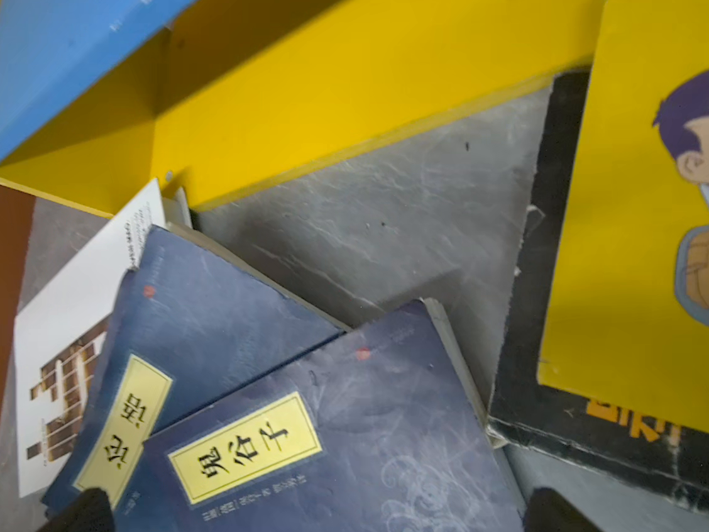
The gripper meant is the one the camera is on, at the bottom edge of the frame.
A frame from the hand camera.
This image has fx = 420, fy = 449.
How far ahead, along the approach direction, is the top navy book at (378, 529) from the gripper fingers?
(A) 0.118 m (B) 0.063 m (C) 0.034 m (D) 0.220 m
(B) 0.063 m
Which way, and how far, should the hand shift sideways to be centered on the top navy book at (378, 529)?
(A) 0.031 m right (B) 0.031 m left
(A) 0.031 m right
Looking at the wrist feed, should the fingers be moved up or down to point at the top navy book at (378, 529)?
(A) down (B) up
(A) down
